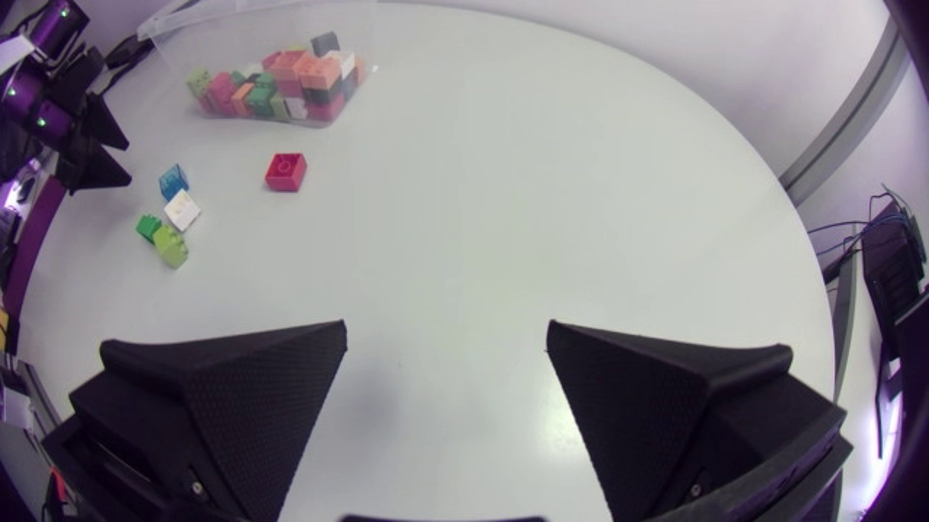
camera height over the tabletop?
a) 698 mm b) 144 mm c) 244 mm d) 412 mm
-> c
